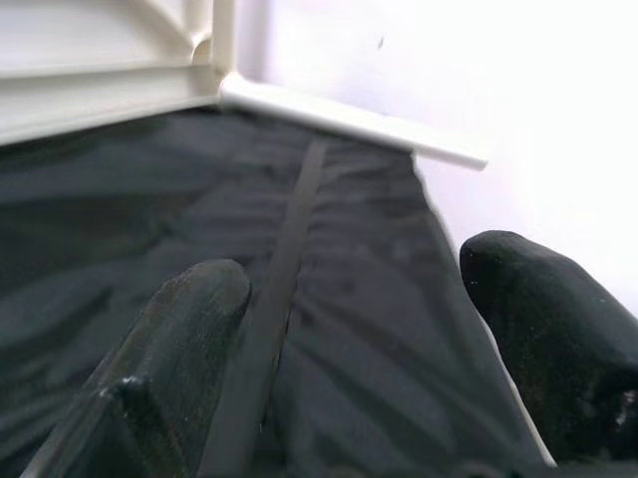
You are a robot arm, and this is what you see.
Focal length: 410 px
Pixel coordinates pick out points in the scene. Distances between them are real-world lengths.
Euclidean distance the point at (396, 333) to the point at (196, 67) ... 423mm
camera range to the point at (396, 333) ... 211mm
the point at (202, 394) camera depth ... 74mm
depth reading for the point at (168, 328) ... 67mm
